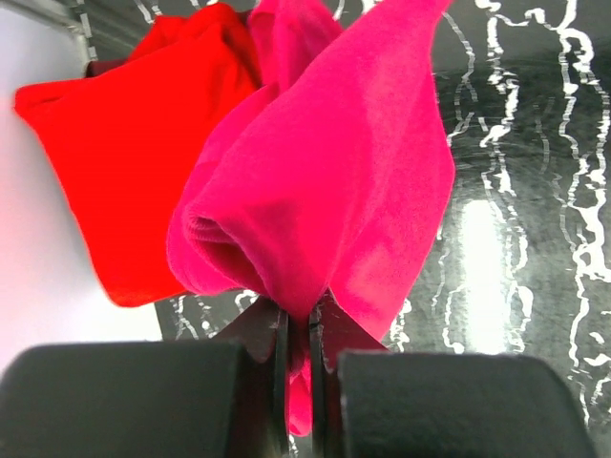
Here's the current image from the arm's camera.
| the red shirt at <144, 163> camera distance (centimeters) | 27.1 |
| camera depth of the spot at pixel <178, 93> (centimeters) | 25.1 |
